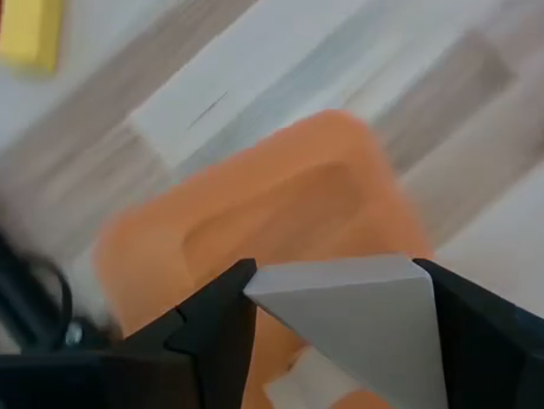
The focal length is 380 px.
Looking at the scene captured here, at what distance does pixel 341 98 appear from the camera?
0.218 m

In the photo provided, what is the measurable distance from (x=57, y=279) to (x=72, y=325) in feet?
0.110

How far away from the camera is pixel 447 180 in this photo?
20.8 cm

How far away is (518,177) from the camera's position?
203 mm

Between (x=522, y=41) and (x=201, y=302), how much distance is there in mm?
227

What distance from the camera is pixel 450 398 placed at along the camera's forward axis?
0.080 meters

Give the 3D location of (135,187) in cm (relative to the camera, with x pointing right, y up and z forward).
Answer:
(-8.1, 1.0, 23.4)

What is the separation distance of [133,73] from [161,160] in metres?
0.055

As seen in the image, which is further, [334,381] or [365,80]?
[365,80]

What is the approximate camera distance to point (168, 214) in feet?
0.726

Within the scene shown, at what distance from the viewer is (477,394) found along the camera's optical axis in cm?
7.0

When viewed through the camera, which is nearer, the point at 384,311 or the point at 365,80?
the point at 384,311

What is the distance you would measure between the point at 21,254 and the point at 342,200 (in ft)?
0.653

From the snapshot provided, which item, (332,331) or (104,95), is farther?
(104,95)

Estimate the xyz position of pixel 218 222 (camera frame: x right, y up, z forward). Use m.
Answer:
(-0.030, -0.010, 0.219)

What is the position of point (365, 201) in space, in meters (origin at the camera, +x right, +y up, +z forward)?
(0.053, 0.002, 0.212)

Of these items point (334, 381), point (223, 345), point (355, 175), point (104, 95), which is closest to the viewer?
point (223, 345)

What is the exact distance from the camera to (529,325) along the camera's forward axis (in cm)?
6.3

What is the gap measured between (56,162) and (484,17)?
26.5 cm

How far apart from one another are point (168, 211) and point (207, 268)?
40mm

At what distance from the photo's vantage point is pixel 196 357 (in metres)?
0.062

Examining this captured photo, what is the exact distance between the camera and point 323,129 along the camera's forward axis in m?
0.216

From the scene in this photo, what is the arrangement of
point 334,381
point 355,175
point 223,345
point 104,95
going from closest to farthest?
1. point 223,345
2. point 334,381
3. point 355,175
4. point 104,95
